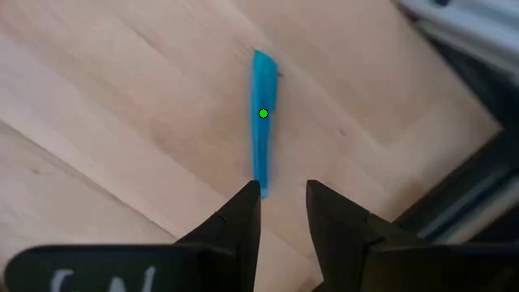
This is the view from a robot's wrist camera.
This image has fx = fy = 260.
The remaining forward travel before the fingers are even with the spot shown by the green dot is 5.5 cm.
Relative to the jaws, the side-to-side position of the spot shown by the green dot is 0.9 cm to the left.
